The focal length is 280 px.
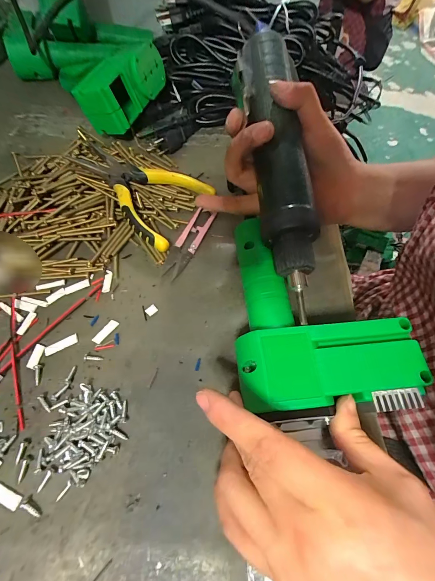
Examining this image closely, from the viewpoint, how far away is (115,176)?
28.6 centimetres

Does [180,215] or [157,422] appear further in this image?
[180,215]

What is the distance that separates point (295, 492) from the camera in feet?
0.403

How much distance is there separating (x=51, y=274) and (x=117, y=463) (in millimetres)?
167

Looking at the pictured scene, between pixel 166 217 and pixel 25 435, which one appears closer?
pixel 25 435

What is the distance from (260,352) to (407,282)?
15.5cm

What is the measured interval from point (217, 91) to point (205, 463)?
0.432 m

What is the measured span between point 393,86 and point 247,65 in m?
2.356

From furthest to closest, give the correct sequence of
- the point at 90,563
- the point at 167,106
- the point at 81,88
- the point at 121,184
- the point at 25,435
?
the point at 167,106 → the point at 81,88 → the point at 121,184 → the point at 25,435 → the point at 90,563

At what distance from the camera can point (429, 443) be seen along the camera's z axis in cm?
19.3

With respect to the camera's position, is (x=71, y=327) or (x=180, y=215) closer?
(x=71, y=327)

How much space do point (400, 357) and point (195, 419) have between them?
0.471 feet

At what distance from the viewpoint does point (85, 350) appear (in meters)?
0.225

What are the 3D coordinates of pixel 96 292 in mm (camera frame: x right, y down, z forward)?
(-107, 2, 251)

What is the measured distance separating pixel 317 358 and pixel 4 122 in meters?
0.477

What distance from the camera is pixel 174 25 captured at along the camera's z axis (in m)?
0.430

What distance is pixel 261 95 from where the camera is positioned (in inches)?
8.73

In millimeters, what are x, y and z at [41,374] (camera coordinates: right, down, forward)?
(-133, 64, 214)

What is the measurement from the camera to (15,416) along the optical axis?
0.655 ft

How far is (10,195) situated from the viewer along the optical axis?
283 mm

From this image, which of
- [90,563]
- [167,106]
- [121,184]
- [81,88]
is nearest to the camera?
[90,563]

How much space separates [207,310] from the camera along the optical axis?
24.7 cm

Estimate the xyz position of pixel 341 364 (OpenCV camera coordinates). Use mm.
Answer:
(78, 47, 178)
